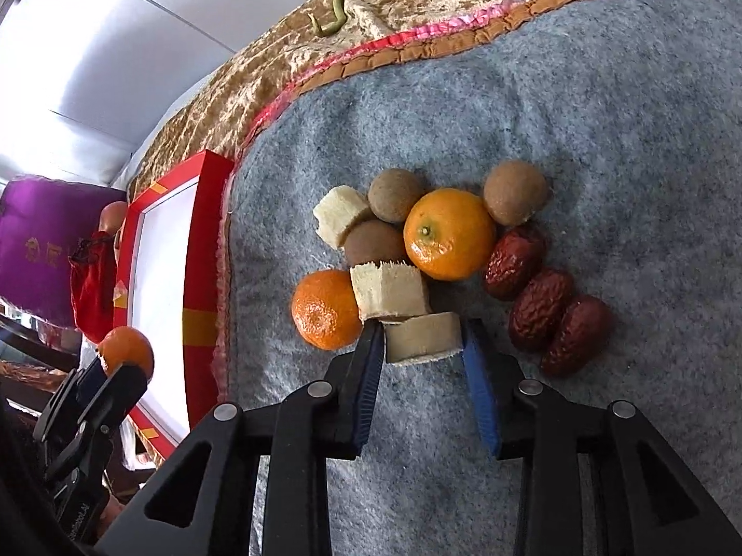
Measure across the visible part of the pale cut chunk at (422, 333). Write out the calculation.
Actual span ≈ 1.6 cm
Edges: (420, 316), (426, 362)
Span in the image = √((426 - 420)² + (362 - 316)²) = 46 px
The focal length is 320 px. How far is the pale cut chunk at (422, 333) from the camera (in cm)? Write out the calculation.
Depth = focal length × actual span / span in the image = 320 × 1.6 / 46 = 11.1 cm
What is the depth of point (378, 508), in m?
0.110
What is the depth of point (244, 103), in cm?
20.2
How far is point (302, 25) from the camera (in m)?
0.212
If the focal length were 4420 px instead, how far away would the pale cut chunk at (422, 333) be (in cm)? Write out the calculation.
Depth = focal length × actual span / span in the image = 4420 × 1.6 / 46 = 153.7 cm
